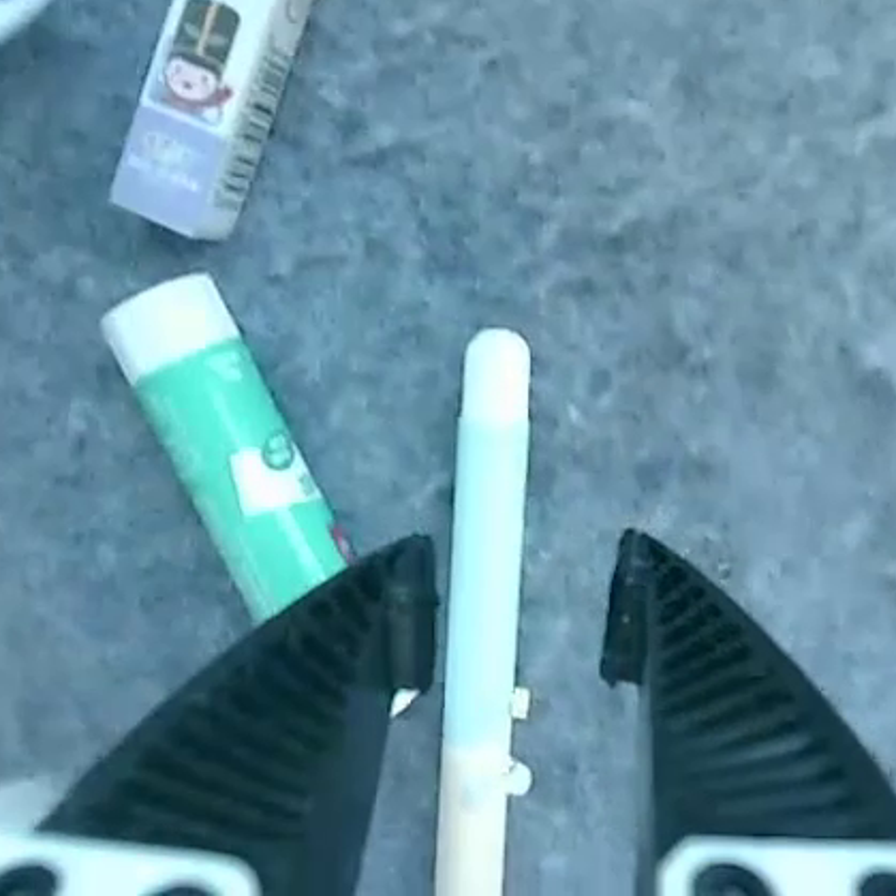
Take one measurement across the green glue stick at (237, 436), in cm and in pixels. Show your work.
Physical size ≈ 2.0 cm
Edges: (176, 469), (282, 413)
Size in the image = √((282 − 176)² + (469 − 413)²) = 120 px
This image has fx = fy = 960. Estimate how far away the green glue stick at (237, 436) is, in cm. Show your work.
Distance = focal length × physical size ÷ size in the image = 960 × 2.0 ÷ 120 = 16.0 cm
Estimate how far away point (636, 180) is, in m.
0.165
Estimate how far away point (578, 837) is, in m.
0.177
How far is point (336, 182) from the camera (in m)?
0.172
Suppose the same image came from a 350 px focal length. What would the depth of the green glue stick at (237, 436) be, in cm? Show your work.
Distance = focal length × physical size ÷ size in the image = 350 × 2.0 ÷ 120 = 5.8 cm
